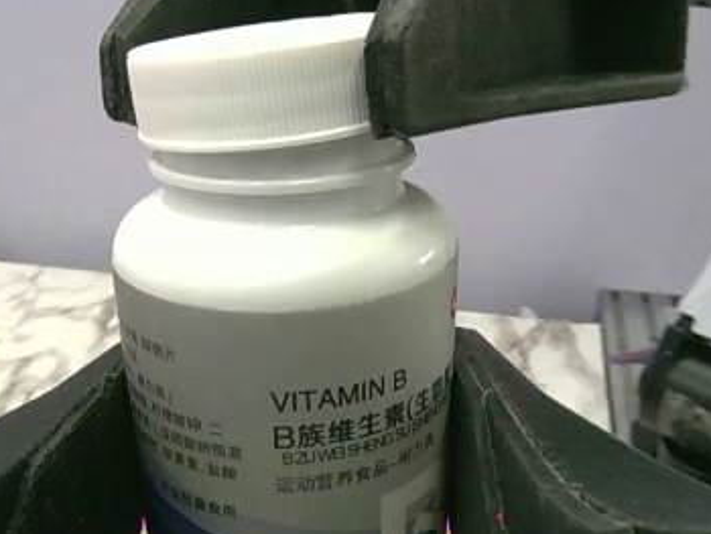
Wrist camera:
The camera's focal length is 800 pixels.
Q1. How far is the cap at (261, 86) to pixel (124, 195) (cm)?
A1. 82.8

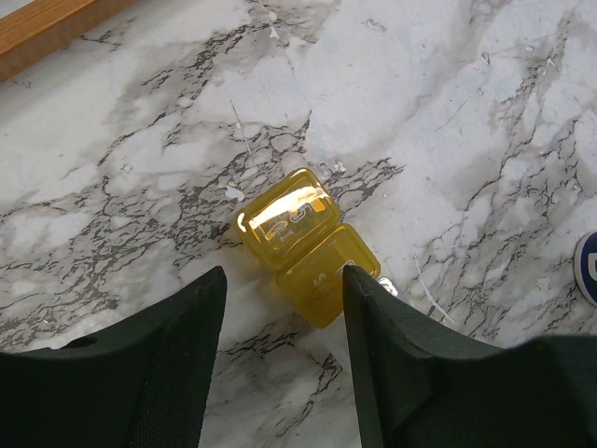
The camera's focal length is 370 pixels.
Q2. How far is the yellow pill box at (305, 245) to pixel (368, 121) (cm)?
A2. 8.6

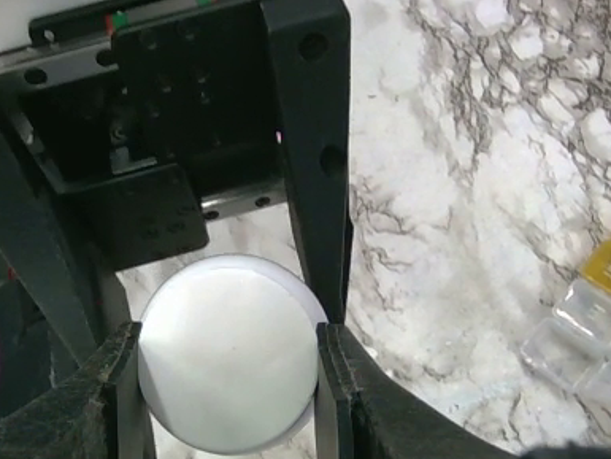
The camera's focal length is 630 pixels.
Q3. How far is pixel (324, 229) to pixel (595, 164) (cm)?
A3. 30.7

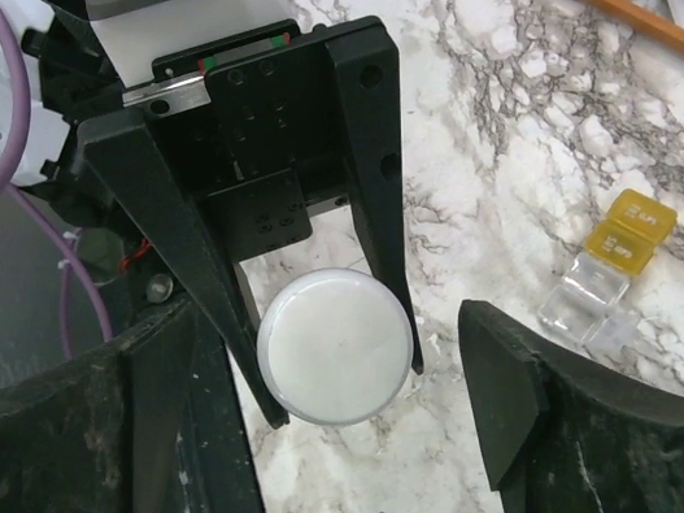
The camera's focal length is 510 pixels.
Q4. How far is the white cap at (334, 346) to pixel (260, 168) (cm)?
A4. 8.3

